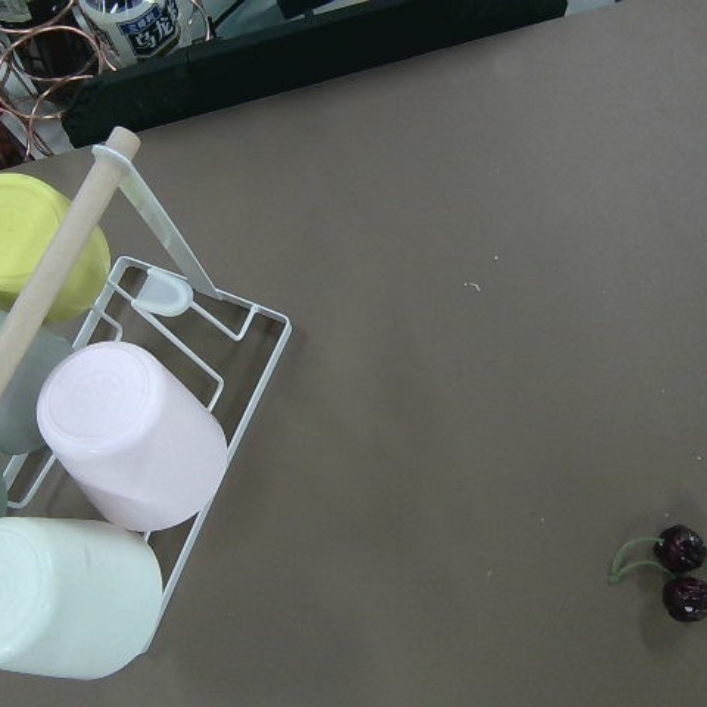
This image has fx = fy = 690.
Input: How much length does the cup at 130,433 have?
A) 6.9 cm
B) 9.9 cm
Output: B)
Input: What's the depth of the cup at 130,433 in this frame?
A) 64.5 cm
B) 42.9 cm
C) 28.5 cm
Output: C)
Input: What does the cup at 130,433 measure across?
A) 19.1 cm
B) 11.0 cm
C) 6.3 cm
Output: C)
